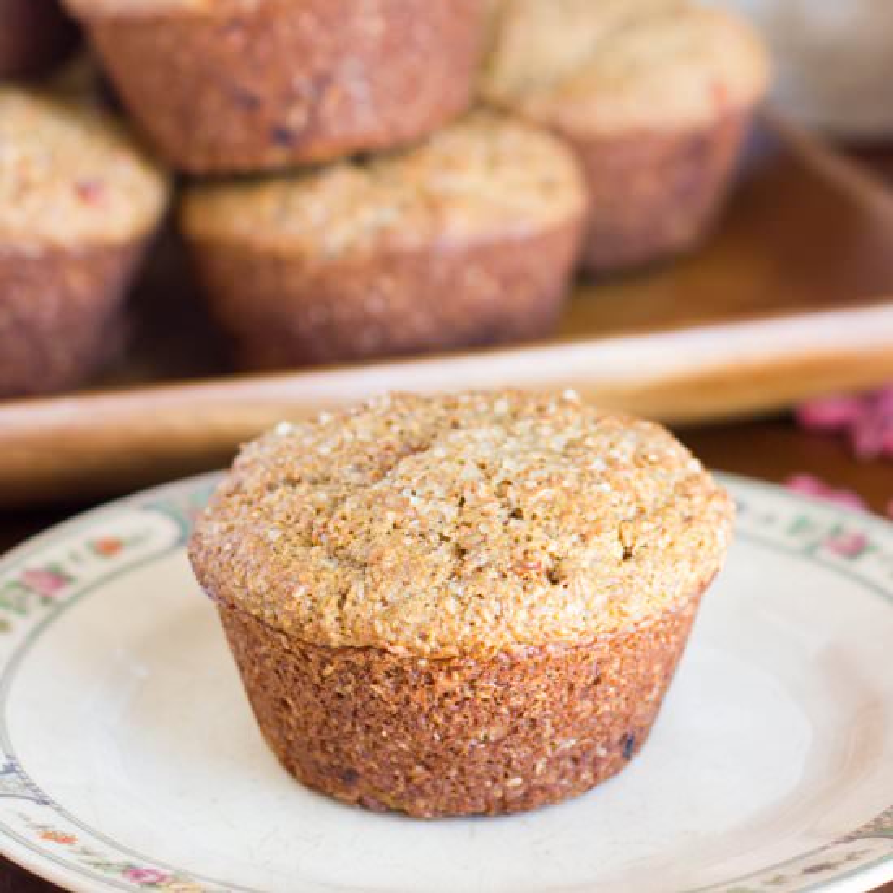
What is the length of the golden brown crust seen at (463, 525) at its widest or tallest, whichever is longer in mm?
Around 72 millimetres, longest side.

